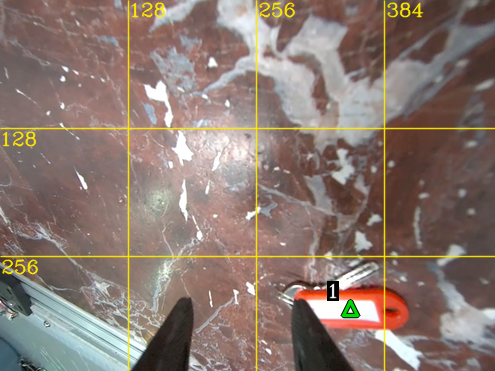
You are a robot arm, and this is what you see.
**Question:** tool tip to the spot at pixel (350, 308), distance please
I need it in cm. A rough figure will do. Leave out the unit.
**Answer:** 6

